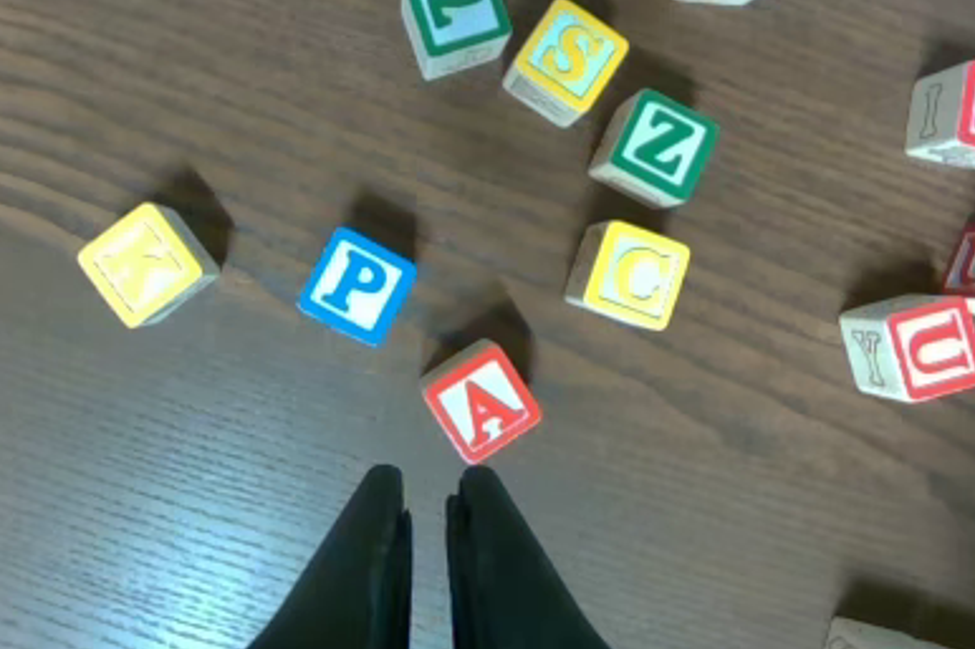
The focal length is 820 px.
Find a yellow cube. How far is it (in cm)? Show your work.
Location: (150, 268)
Edges: (103, 297), (190, 232)
Span in pixels = sqrt((190 - 103)**2 + (297 - 232)**2) = 109 px
Real span ~ 3.4 cm
Distance from the camera = focal length * real span / span in pixels = 820 * 3.4 / 109 = 25.6 cm
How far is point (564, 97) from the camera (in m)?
0.276
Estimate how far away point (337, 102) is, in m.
0.303
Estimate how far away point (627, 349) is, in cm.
30.2
